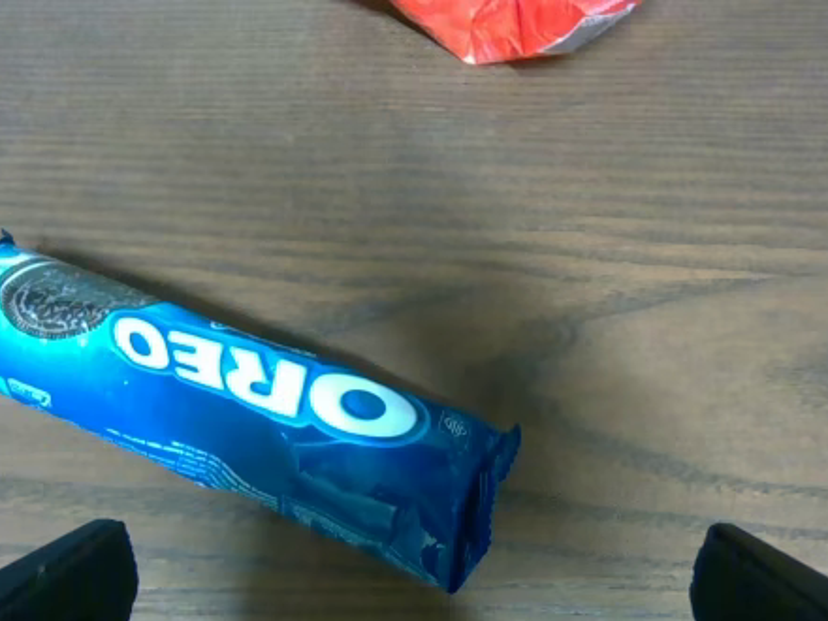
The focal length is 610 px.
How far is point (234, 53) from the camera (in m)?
0.254
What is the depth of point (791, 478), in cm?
19.2
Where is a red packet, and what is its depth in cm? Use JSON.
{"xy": [493, 31], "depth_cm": 23.8}
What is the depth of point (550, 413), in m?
0.201
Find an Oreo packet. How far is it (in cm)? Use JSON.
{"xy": [256, 416], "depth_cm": 16.1}
